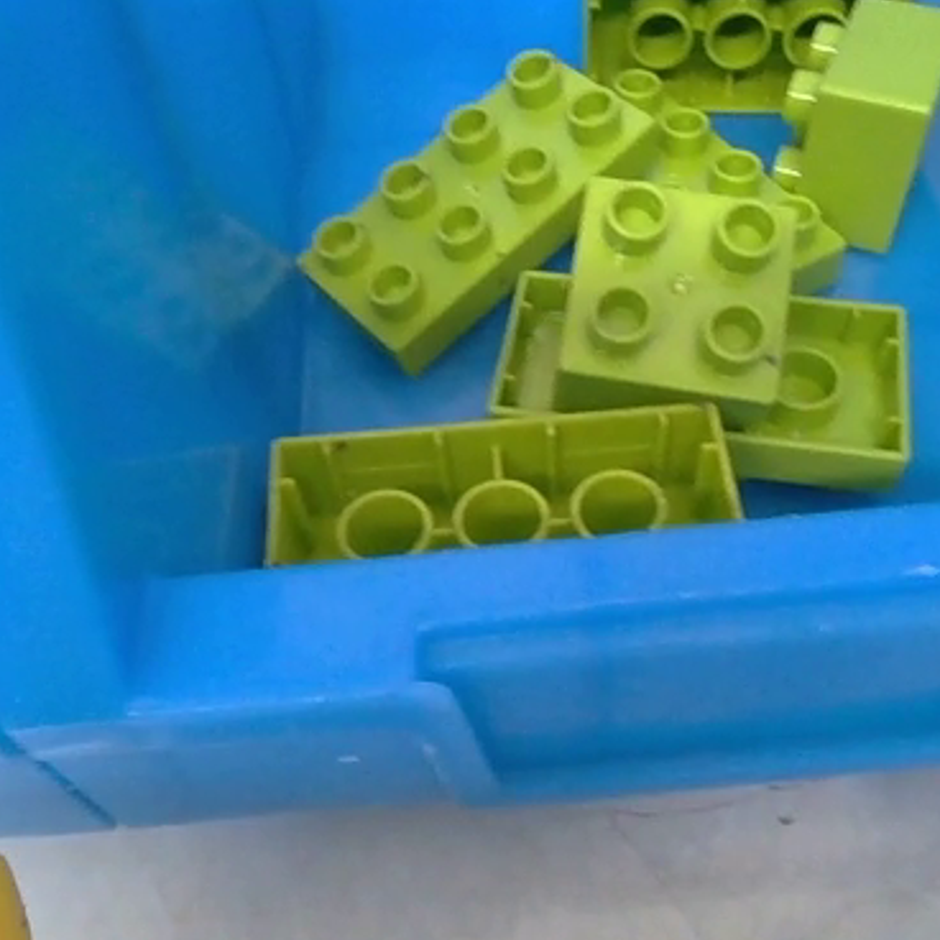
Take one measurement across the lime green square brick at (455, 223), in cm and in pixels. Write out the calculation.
True size ≈ 6.0 cm
Edges: (353, 315), (604, 89)
Size in the image = √((604 − 353)² + (315 − 89)²) = 338 px
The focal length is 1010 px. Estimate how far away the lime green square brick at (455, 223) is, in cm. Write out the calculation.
Depth = focal length × true size / size in the image = 1010 × 6.0 / 338 = 17.9 cm
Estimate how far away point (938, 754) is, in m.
0.111
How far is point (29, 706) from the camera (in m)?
0.087
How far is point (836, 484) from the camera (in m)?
0.152
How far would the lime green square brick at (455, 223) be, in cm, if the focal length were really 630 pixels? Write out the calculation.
Depth = focal length × true size / size in the image = 630 × 6.0 / 338 = 11.2 cm
